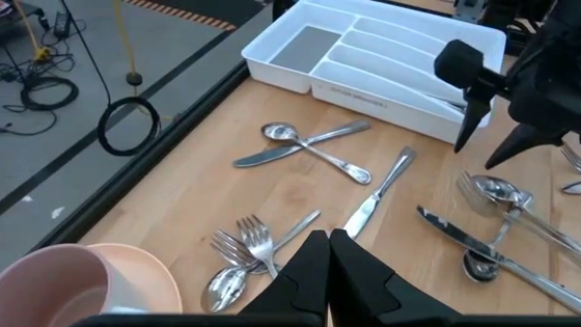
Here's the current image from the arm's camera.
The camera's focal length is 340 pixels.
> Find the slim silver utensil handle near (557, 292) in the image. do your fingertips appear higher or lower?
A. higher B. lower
A.
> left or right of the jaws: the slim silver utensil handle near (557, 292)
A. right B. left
A.
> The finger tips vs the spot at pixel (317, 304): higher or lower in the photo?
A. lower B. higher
B.
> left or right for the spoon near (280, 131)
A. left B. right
A.
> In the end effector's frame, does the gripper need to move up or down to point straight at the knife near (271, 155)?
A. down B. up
A.
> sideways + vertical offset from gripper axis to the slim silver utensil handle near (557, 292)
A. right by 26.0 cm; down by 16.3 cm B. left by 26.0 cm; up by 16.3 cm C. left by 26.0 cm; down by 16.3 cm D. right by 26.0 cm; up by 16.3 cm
A.
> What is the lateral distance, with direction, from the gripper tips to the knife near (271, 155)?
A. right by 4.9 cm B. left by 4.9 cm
B.
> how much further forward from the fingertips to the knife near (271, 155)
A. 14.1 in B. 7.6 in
A.
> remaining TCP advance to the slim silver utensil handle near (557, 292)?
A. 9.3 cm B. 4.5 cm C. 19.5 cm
C.
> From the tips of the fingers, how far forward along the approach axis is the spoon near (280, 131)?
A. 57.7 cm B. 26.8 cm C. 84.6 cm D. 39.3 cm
D.
